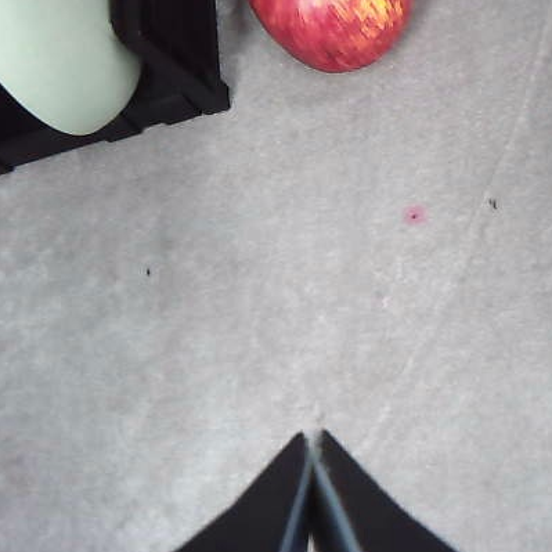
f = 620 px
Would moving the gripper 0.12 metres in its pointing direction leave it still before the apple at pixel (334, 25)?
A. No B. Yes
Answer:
B
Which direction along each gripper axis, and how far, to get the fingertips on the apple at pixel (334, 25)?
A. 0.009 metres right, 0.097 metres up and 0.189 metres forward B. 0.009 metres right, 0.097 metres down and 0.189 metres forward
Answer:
A
